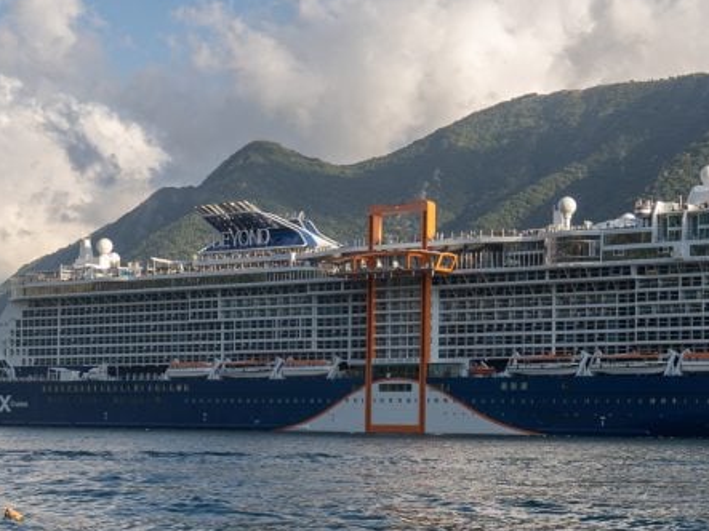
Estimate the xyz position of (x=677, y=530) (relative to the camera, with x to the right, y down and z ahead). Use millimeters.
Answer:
(9147, 7525, 30480)

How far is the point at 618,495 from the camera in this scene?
40.1 meters

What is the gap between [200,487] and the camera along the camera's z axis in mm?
45706

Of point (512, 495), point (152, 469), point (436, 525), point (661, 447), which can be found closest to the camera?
point (436, 525)

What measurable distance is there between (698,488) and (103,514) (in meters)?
21.7

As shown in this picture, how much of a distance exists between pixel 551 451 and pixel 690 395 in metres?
15.7

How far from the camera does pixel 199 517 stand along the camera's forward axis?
35.3 m

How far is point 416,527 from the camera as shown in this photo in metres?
32.1

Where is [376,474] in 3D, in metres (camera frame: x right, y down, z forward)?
(1.05, 9.65, 51.30)

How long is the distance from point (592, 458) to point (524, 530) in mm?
29128

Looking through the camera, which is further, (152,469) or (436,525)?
(152,469)

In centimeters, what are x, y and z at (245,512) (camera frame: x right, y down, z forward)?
(-346, 797, 3622)

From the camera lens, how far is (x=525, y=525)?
32.2 meters

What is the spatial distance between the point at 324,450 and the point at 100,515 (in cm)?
3618

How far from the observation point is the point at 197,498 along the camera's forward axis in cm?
4099

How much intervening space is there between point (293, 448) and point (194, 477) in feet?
78.5

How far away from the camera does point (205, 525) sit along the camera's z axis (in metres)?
33.2

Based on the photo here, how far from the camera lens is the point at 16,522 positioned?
35.3m

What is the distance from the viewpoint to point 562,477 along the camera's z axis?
4792cm

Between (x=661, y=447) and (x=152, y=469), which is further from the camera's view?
(x=661, y=447)

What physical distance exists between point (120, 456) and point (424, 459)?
18.3 m

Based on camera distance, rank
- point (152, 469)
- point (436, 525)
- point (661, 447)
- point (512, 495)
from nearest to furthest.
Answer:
point (436, 525) → point (512, 495) → point (152, 469) → point (661, 447)
